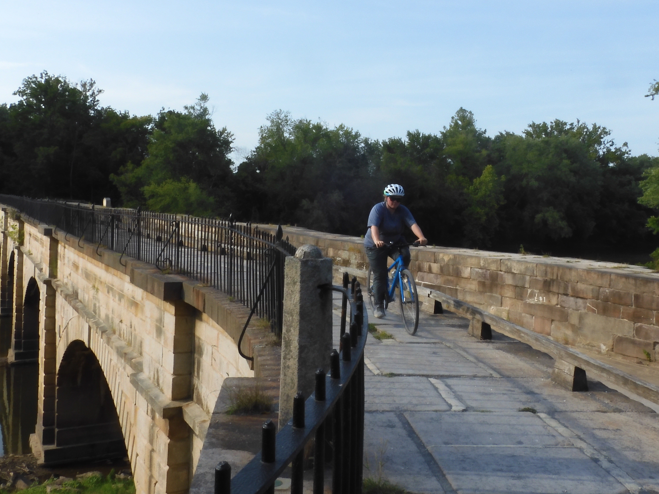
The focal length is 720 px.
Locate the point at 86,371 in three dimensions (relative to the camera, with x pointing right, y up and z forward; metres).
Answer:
(-5.25, -2.67, 15.97)

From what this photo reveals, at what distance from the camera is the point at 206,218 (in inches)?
366

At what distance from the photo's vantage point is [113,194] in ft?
184

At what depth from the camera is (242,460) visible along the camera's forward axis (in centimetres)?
320

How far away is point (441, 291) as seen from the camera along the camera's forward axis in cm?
1190

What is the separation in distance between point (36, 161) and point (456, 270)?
50.9 metres

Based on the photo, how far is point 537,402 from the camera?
16.9ft

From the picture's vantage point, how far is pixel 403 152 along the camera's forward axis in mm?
54326

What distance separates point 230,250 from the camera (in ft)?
22.5

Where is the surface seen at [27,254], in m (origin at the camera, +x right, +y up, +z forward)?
(-9.83, -0.22, 23.77)

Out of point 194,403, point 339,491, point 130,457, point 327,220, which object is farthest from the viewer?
point 327,220

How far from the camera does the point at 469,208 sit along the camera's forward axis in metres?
51.5

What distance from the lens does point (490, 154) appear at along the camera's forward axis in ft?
193

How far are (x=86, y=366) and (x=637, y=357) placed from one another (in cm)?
1150

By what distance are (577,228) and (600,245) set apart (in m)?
3.04

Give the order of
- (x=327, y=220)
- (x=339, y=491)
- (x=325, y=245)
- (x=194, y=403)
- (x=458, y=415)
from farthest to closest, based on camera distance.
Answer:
(x=327, y=220) → (x=325, y=245) → (x=194, y=403) → (x=458, y=415) → (x=339, y=491)

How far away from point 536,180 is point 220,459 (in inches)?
2150

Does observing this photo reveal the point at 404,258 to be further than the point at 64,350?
No

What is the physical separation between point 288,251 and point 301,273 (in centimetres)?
211

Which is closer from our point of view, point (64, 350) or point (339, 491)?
point (339, 491)

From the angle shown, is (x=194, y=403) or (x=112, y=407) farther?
(x=112, y=407)

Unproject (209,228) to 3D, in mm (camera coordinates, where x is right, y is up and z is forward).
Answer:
(-1377, 212, 8291)

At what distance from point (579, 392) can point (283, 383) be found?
10.7 ft
